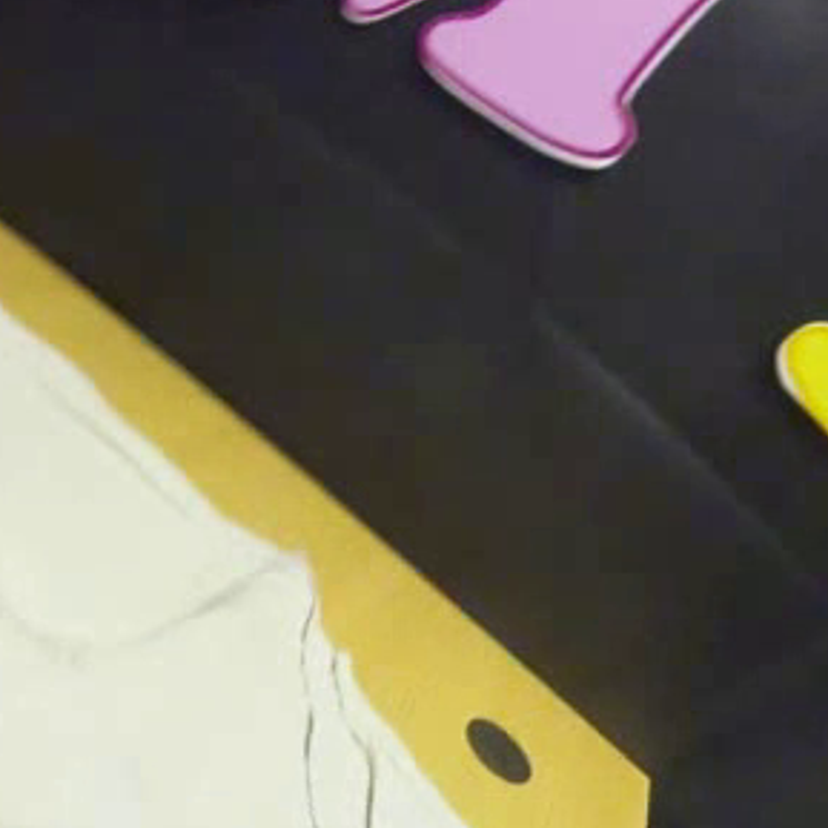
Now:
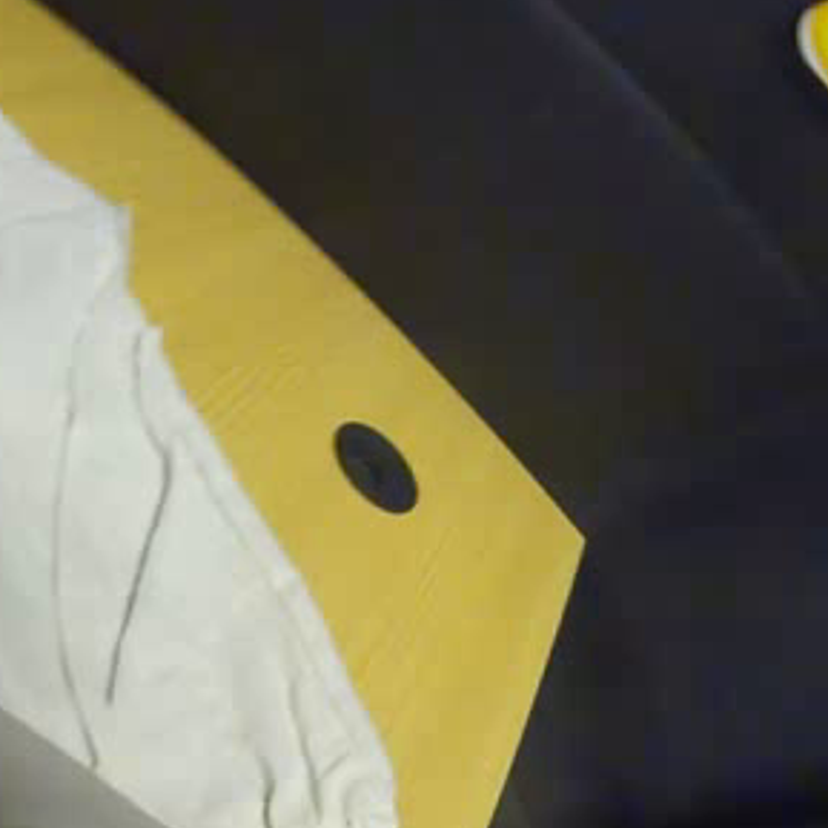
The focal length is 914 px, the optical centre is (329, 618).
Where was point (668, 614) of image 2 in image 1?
[723, 825]
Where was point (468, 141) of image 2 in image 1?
[532, 478]
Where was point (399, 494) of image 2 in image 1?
[519, 769]
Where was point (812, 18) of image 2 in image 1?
[786, 348]
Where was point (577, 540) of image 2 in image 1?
[645, 782]
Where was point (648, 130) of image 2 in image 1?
[670, 458]
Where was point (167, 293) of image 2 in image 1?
[342, 627]
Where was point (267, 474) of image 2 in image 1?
[439, 769]
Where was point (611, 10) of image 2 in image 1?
[635, 365]
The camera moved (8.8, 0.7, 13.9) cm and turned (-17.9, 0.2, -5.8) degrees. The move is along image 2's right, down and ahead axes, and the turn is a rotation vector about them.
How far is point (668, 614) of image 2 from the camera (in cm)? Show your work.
In image 1: (723, 825)
Lens distortion: too large to triangulate
Depth by eye ≈ 62.3 cm
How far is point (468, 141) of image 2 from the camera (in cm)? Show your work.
In image 1: (532, 478)
Lens distortion: too large to triangulate
Depth by eye ≈ 43.5 cm
